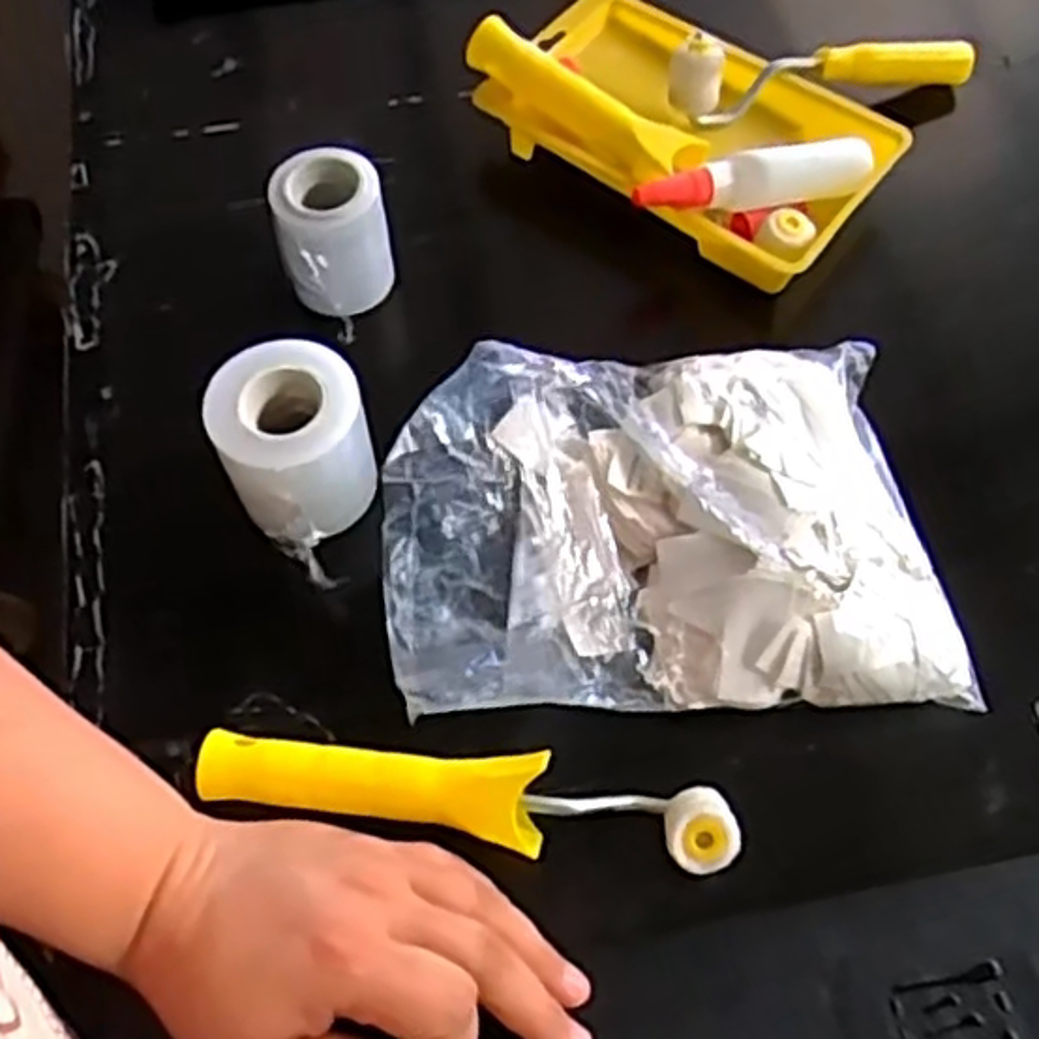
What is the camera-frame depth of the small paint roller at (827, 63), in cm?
59.3
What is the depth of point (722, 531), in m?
0.424
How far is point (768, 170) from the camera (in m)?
0.536
